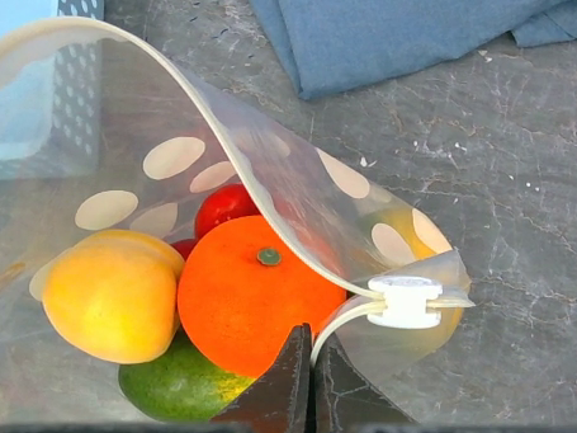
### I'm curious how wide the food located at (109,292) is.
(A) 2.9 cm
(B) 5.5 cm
B

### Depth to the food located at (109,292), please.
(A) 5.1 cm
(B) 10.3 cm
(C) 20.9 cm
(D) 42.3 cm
C

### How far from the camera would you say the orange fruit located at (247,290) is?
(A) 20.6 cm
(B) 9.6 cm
A

